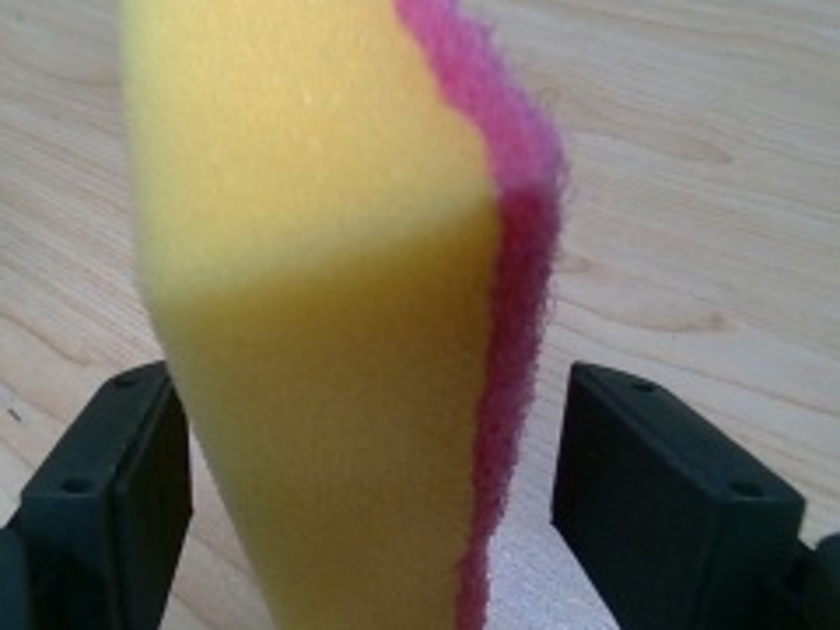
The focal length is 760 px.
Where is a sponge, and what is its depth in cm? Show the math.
Location: (348, 155)
Edge pixels: (165, 350), (538, 324)
Apparent span = sqrt((538 - 165)^2 + (350 - 324)^2) = 374 px
Actual span: about 2.8 cm
Distance from the camera = focal length * actual span / apparent span = 760 * 2.8 / 374 = 5.7 cm
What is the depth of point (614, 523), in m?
0.091
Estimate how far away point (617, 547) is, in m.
0.090
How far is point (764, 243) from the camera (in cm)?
18.8
